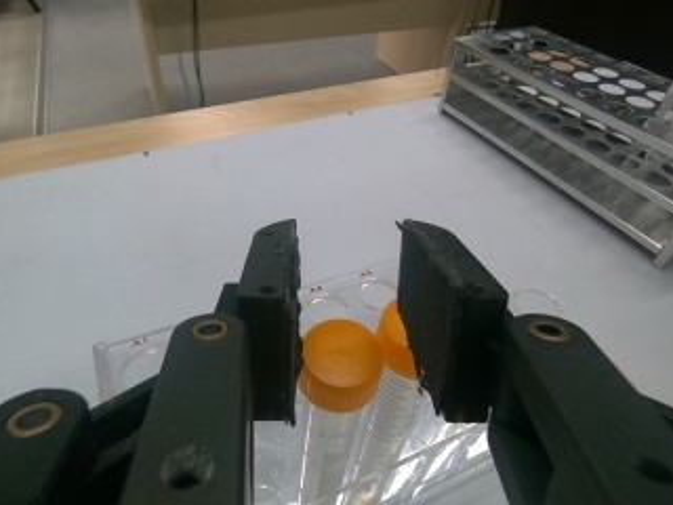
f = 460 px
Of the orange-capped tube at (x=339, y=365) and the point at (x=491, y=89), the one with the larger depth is the point at (x=491, y=89).
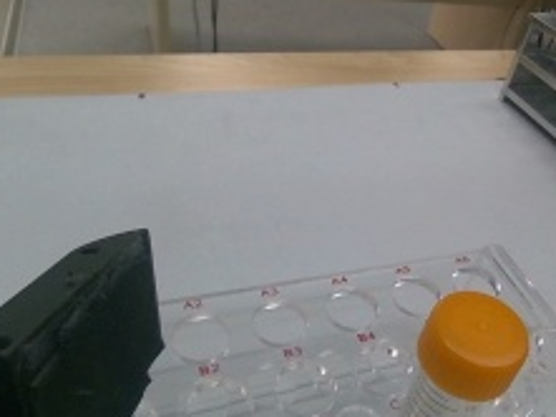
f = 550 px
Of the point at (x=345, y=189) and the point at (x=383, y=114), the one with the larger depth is the point at (x=383, y=114).
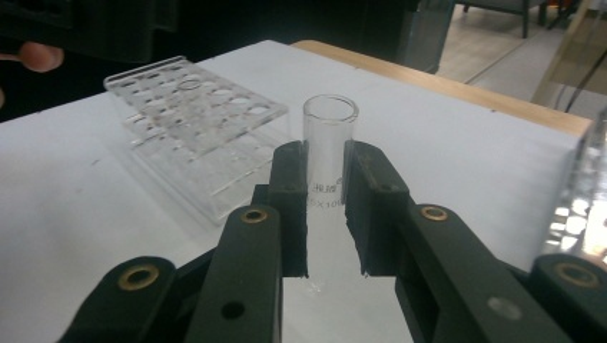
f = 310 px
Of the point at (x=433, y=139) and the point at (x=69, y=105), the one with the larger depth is the point at (x=69, y=105).
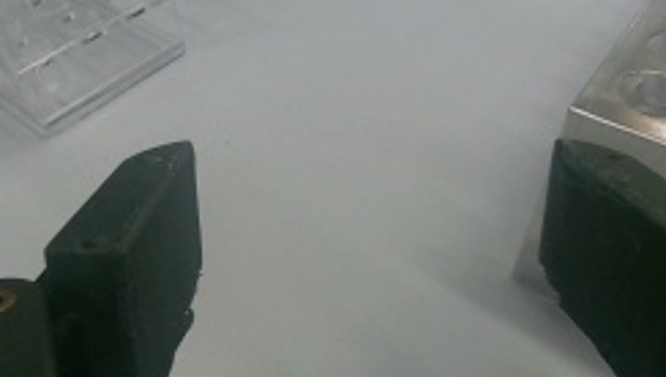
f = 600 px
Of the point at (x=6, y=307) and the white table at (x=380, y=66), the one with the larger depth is the white table at (x=380, y=66).
